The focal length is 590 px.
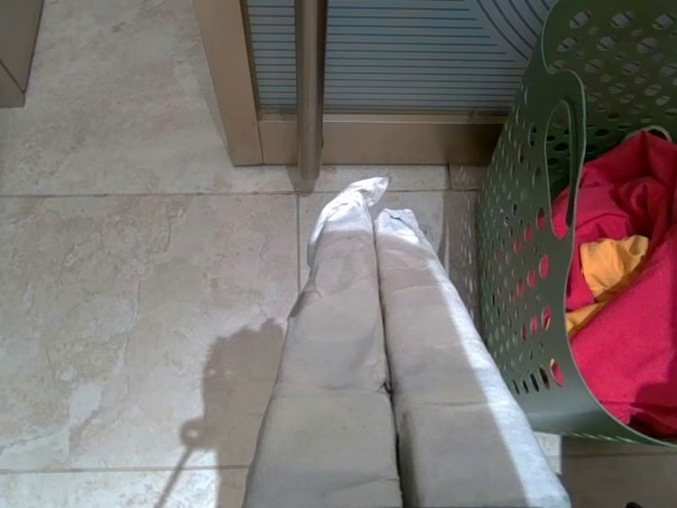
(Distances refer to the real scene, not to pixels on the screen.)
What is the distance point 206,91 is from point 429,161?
33.8cm

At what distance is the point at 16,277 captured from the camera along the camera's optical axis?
29.54 inches

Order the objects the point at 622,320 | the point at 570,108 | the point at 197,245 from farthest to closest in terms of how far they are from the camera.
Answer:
1. the point at 197,245
2. the point at 622,320
3. the point at 570,108

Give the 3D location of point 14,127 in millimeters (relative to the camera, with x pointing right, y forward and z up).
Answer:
(-461, 810, 181)

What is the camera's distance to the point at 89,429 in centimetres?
69.8

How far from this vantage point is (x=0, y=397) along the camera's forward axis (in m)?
0.704

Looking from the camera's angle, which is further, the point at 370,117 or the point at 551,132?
the point at 370,117

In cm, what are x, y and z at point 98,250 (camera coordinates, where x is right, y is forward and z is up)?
(-32.0, 76.6, 0.5)

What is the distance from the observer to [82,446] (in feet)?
2.269

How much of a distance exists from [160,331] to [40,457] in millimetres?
203

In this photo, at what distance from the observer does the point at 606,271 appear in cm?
62.7

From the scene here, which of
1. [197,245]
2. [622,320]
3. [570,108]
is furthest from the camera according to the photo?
[197,245]

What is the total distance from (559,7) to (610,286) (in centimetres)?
28.5

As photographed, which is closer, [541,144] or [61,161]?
[541,144]

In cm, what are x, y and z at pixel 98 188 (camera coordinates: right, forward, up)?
(-33.1, 79.2, 9.1)

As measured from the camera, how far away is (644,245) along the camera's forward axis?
0.621 m

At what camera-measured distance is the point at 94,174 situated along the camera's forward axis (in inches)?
31.36

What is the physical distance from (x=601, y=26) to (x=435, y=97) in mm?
187

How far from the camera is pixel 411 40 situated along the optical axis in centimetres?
59.5

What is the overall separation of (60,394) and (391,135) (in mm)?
528

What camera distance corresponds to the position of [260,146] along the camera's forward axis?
0.769 m

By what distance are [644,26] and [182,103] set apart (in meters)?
0.587

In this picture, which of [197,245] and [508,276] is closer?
[508,276]
